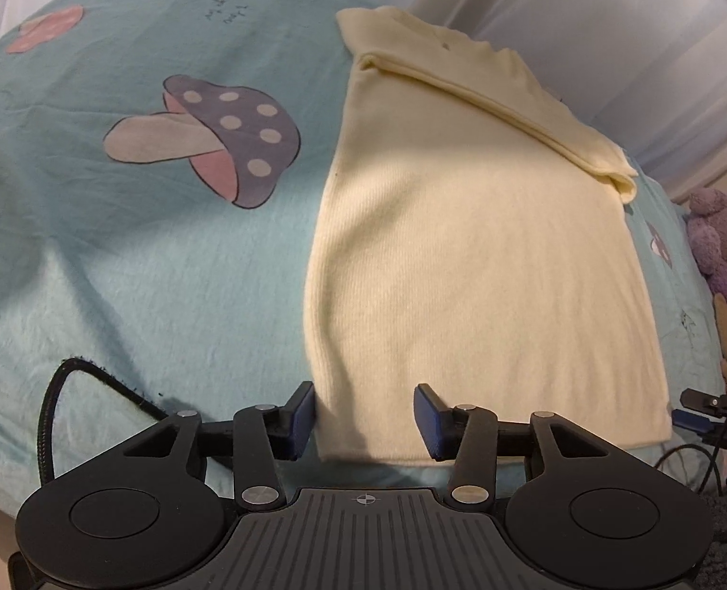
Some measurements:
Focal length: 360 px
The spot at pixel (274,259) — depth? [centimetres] Around 18.5 cm.
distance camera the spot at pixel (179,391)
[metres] 0.141 m or so.
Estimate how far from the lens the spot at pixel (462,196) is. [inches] Somewhere near 10.1 in.
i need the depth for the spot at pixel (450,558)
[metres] The camera is 0.043 m from the spot at pixel (450,558).
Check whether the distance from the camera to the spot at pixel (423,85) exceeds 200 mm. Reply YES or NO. YES
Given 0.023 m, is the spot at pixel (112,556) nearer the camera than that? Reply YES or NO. NO
